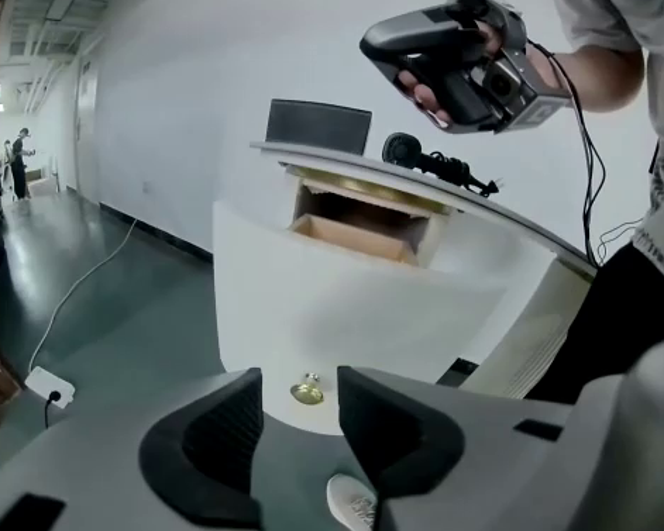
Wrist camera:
Input: How far from the camera would you say the small brass knob is? Roughly is fine.
Output: 15 cm
Input: I'd like the distance from the camera to the point at (113,169). Roughly is fine.
Output: 124 cm
